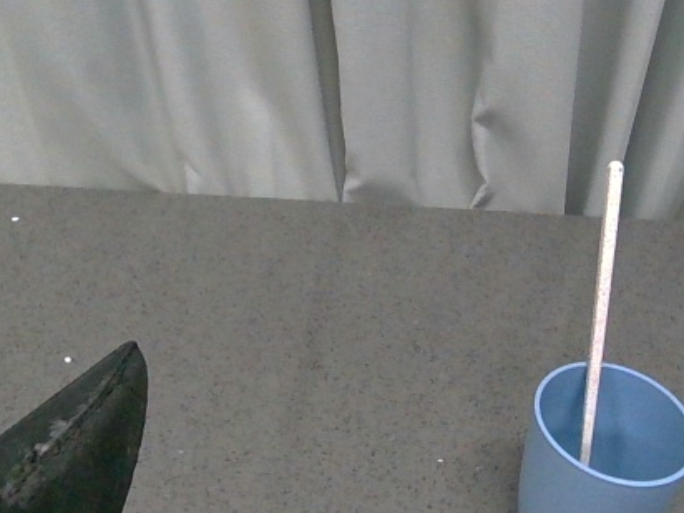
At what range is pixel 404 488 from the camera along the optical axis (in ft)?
1.331

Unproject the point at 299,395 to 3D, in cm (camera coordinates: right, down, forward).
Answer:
(-2.9, 9.7, 46.6)

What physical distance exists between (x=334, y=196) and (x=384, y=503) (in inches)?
14.26

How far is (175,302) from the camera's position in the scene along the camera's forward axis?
1.799 feet

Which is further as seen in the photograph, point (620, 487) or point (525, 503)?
point (525, 503)

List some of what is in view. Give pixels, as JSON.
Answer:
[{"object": "cup", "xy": [606, 472]}]

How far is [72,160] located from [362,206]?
300mm

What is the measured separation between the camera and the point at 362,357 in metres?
0.502

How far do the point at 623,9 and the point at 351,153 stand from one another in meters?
0.281

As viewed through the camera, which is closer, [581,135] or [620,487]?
[620,487]

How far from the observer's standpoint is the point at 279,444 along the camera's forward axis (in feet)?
1.417

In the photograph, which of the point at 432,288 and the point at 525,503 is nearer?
the point at 525,503

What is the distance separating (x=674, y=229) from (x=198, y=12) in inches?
20.61

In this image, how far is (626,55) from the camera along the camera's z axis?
59.8 centimetres

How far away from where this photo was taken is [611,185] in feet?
1.011

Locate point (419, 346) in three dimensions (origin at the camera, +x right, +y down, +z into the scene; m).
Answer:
(0.060, 0.070, 0.516)

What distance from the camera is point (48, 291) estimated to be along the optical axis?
1.813 ft

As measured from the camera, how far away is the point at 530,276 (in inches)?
23.88
